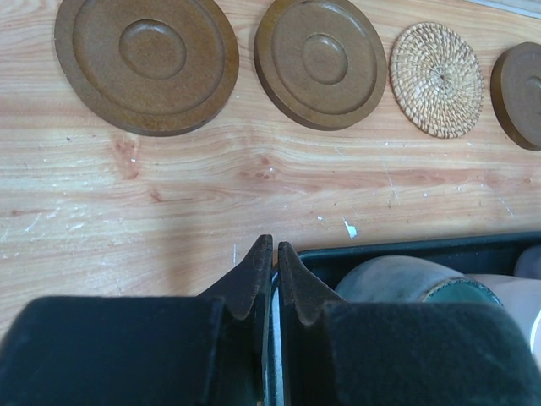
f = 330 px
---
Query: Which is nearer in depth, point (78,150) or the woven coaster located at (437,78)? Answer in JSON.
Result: {"answer": "point (78,150)"}
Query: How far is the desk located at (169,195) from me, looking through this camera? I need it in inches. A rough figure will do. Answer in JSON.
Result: {"answer_in": 8}
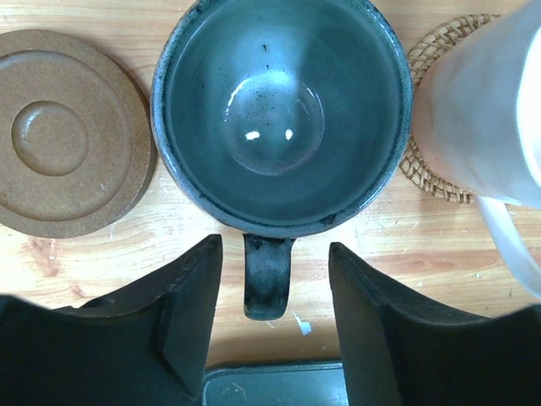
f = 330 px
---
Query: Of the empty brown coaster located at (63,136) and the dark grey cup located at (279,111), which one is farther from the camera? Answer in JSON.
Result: {"answer": "empty brown coaster"}
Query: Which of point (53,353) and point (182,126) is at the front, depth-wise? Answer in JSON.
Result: {"answer": "point (53,353)"}
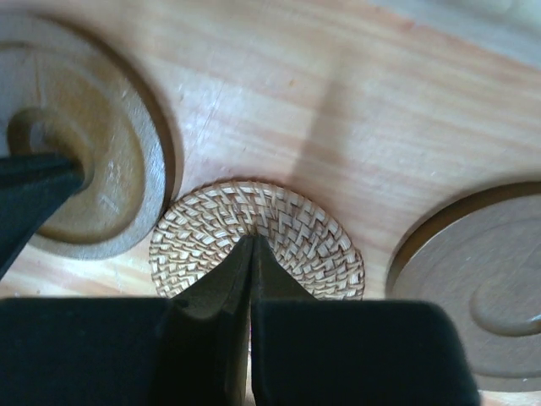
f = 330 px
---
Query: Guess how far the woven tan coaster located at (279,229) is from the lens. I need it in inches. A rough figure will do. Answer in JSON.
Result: {"answer_in": 6}
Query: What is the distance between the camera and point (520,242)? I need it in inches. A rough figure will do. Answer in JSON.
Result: {"answer_in": 5}
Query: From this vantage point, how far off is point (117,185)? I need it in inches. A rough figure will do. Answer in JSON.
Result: {"answer_in": 6}
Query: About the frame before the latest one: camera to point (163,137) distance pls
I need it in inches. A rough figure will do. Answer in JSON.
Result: {"answer_in": 4}
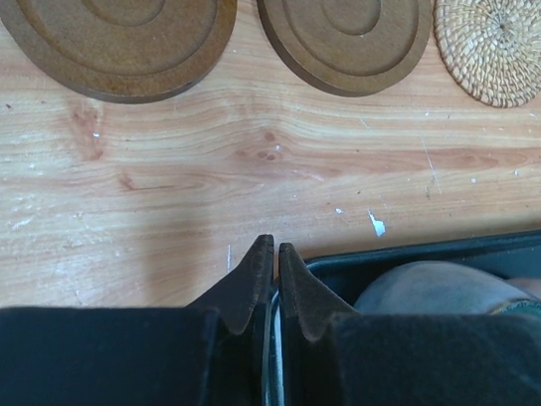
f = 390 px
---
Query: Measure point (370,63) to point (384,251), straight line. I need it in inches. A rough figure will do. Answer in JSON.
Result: {"answer_in": 4}
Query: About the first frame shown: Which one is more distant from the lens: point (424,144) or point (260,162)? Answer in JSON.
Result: {"answer": "point (424,144)"}
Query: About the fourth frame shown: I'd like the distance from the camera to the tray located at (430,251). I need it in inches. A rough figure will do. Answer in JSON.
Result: {"answer_in": 8}
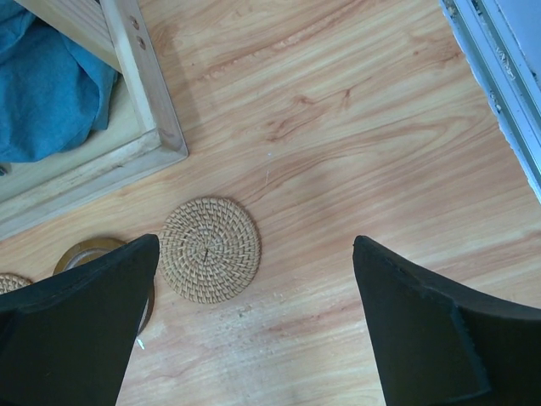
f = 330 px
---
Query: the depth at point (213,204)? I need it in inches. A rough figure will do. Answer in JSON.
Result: {"answer_in": 12}
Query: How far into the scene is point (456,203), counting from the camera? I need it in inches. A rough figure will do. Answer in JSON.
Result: {"answer_in": 11}
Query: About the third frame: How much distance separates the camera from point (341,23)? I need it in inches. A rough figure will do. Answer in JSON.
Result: {"answer_in": 4}
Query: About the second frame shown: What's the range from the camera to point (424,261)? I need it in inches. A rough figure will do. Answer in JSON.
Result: {"answer_in": 8}
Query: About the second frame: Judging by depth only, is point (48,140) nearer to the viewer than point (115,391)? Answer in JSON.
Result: {"answer": false}
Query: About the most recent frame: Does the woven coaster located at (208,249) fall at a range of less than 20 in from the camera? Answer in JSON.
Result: {"answer": true}
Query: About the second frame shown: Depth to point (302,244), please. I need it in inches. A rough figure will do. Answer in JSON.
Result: {"answer_in": 8}
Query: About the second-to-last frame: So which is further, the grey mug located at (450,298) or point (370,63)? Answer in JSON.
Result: {"answer": "point (370,63)"}
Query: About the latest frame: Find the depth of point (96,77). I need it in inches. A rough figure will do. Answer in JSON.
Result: {"answer_in": 12}
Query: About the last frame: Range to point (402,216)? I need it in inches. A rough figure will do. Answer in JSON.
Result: {"answer_in": 11}
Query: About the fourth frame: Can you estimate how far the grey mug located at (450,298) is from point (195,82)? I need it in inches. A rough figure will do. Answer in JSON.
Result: {"answer_in": 6}
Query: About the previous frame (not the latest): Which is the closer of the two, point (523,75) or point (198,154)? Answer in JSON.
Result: {"answer": "point (198,154)"}
